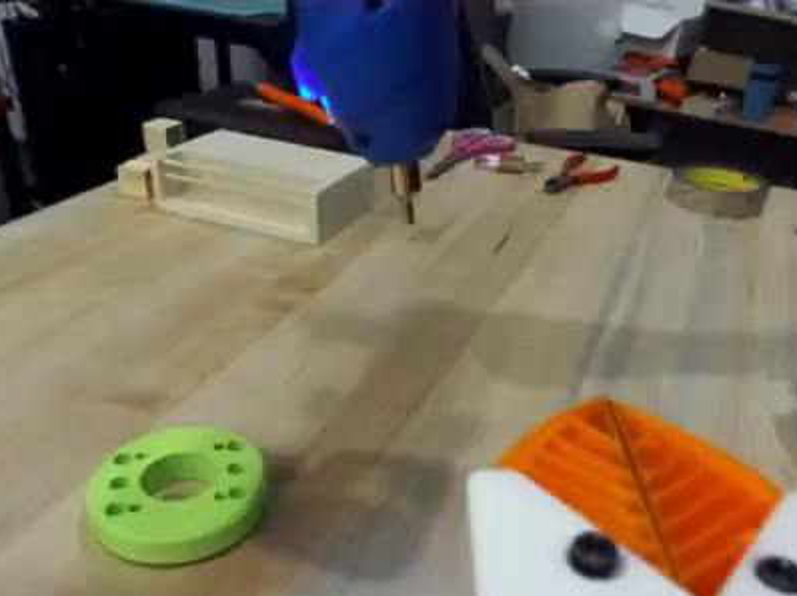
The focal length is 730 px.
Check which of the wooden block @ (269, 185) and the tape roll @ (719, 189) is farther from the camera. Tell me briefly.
The tape roll is further.
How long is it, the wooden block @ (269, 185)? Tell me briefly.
It measures roughly 21.4cm.
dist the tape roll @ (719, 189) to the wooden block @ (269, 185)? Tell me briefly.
Just about 47.9cm.
